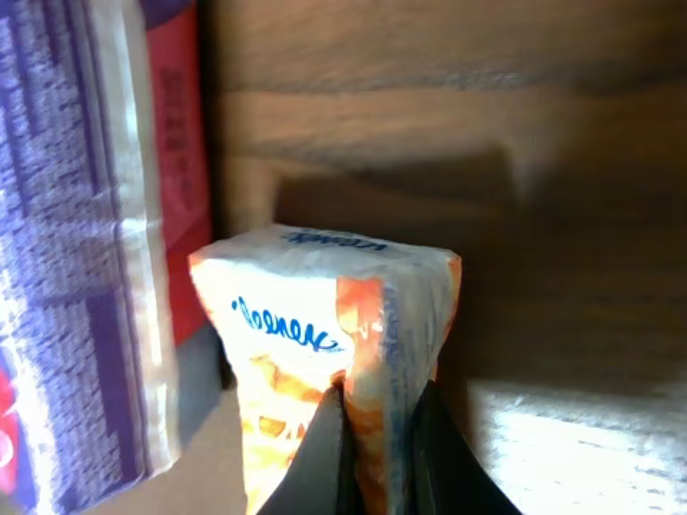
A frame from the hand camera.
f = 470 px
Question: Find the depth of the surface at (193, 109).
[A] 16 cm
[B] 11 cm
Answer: [B] 11 cm

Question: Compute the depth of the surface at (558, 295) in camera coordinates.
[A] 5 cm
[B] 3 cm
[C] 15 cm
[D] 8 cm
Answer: [D] 8 cm

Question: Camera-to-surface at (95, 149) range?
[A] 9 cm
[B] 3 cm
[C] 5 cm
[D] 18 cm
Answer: [A] 9 cm

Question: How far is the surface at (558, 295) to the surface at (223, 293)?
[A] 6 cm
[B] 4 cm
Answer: [A] 6 cm

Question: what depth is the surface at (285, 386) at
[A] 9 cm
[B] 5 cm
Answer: [A] 9 cm

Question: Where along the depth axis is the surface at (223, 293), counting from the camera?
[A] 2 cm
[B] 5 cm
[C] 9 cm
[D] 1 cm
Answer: [C] 9 cm

